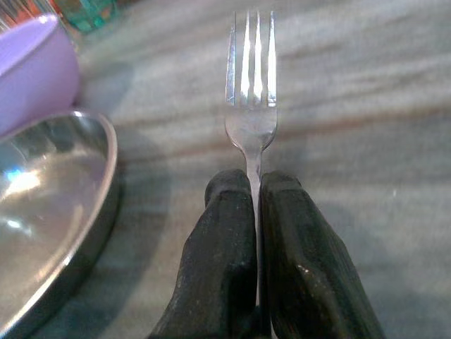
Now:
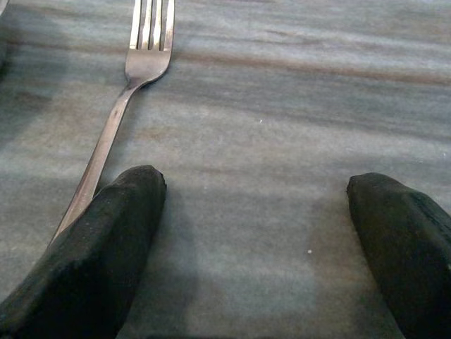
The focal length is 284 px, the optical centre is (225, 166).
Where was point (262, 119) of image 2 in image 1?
[395, 190]
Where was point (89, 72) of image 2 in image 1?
[193, 177]
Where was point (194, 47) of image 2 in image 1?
[285, 123]
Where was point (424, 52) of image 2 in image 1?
out of view
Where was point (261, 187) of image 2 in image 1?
[434, 281]
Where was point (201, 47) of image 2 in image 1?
[292, 120]
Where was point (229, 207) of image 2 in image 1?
[403, 315]
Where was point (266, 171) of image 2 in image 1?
[431, 259]
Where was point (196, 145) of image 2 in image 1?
hidden
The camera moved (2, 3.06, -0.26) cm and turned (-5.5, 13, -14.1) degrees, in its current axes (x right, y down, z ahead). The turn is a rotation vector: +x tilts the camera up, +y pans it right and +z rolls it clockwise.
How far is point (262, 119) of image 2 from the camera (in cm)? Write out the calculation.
Match in image 1: (395, 190)
Lens distortion: small
With the camera's turn undone = (395, 190) rotated by (5.5, -13, 14.1) degrees = (310, 191)
Disparity in y = 191 − 119 = 72 px
Pixels from centre = 191 − 166 = 25 px
Depth = (focal length × move down − pixels from centre × move ahead) ÷ disparity = (284 × 3.06 − 25 × (-0.26)) ÷ 72 = (869.04 − (-6.5)) ÷ 72 = 875.54 ÷ 72 = 12.2 cm
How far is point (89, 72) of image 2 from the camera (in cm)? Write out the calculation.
Match in image 1: (193, 177)
Lens distortion: small
With the camera's turn undone = (193, 177) rotated by (5.5, -13, 14.1) degrees = (127, 133)
Disparity in y = 133 − 72 = 61 px
Pixels from centre = 133 − 166 = -33 px
Depth = (focal length × move down − pixels from centre × move ahead) ÷ disparity = (284 × 3.06 − (-33) × (-0.26)) ÷ 61 = (869.04 − 8.58) ÷ 61 = 860.46 ÷ 61 = 14.1 cm
